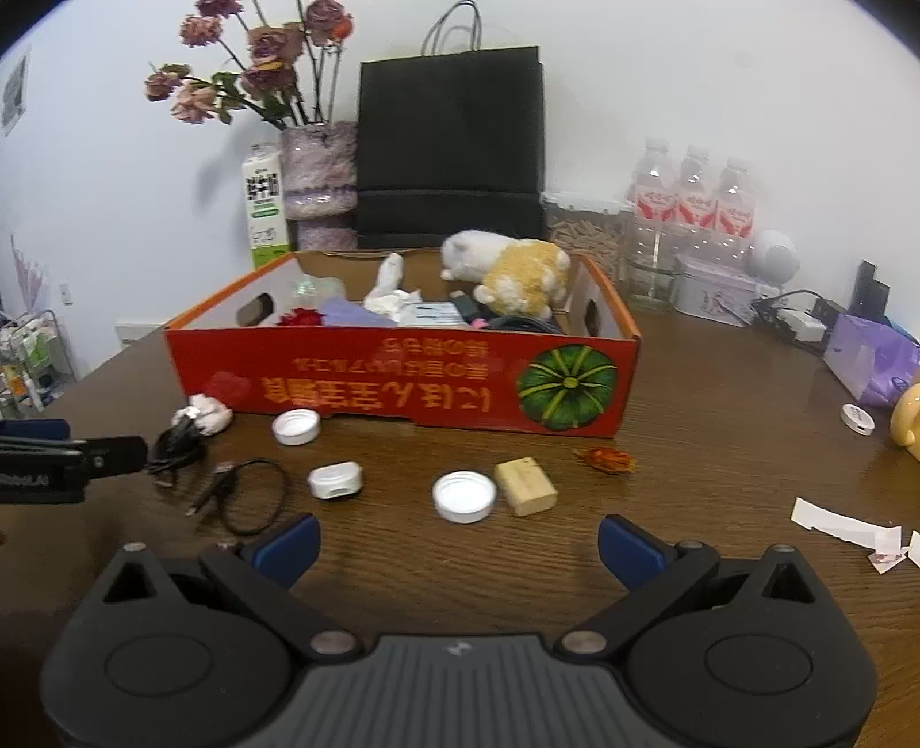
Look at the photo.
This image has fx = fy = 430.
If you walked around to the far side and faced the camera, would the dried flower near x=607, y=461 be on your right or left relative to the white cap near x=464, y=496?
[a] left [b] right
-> [a]
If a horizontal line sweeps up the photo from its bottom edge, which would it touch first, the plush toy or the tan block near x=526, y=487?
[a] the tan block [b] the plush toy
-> [a]
